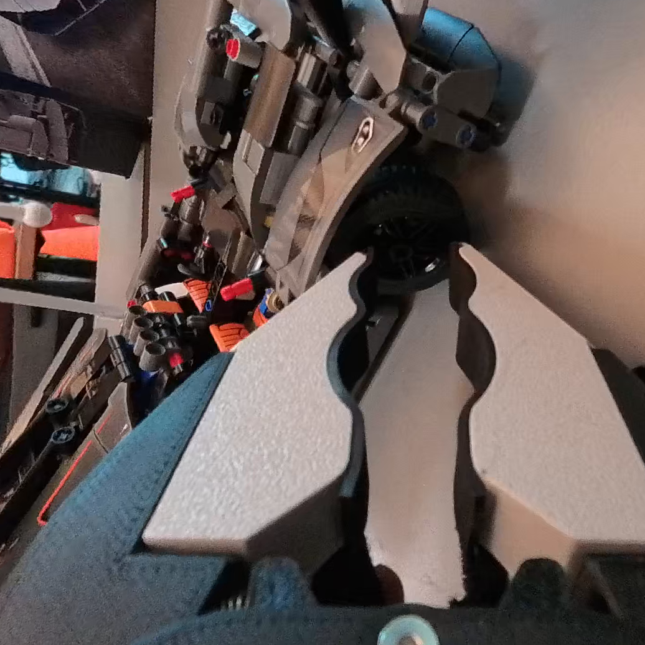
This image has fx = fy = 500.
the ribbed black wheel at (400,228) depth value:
14.3 cm.
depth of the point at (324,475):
7.3 cm.
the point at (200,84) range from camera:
17.9 cm.
